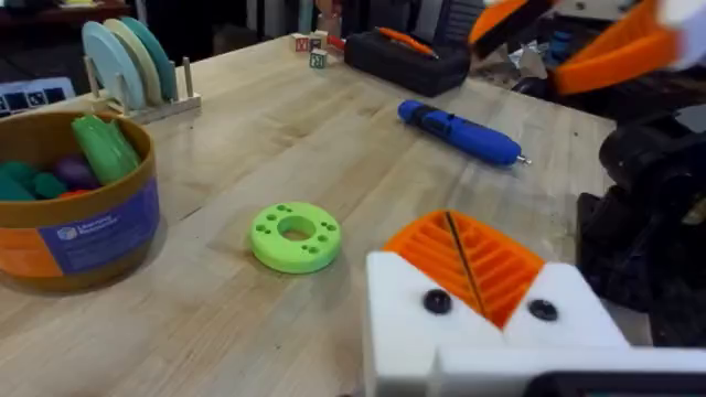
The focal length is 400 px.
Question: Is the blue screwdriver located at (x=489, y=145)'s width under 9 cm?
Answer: Yep.

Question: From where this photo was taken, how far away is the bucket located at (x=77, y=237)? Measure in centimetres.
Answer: Approx. 28.7 cm.

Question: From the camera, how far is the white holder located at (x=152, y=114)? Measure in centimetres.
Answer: Approx. 55.8 cm.

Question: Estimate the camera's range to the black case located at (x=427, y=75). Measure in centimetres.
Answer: Approx. 77.4 cm.

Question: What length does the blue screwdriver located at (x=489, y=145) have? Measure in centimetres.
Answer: Approx. 22.6 cm.

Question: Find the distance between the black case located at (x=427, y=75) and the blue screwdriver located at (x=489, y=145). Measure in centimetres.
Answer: Approx. 25.2 cm.

